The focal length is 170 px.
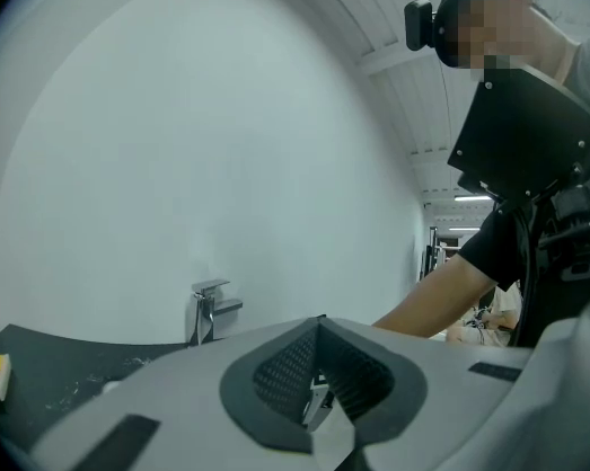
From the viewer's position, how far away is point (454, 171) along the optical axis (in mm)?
2499

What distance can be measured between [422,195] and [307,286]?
4676 millimetres

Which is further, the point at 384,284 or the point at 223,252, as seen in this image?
the point at 384,284

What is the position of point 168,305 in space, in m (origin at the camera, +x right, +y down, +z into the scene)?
(-0.323, 0.176, 0.371)

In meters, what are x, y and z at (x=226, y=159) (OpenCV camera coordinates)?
(-0.210, -0.226, 0.476)

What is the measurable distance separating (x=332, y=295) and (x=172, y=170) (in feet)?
2.835

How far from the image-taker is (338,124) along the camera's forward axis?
93.5cm

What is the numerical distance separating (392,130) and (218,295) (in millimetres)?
2698

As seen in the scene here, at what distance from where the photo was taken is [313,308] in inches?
30.10

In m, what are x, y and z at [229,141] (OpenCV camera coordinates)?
(-0.208, -0.288, 0.478)

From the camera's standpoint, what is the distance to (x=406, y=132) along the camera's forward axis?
211.1cm

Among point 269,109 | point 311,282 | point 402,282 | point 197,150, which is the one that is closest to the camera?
point 197,150

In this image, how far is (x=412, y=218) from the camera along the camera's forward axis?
102.06 inches

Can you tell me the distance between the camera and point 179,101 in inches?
14.00

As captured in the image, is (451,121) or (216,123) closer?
(216,123)

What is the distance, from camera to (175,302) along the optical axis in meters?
0.383

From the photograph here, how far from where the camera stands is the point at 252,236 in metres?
0.551

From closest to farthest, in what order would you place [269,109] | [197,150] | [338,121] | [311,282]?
[197,150]
[269,109]
[311,282]
[338,121]

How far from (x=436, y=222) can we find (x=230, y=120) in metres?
6.160

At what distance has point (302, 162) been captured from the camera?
718 mm

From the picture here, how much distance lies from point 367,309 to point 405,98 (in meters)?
2.556

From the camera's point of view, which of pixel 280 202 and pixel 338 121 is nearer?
pixel 280 202

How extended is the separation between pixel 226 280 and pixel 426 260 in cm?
331.1
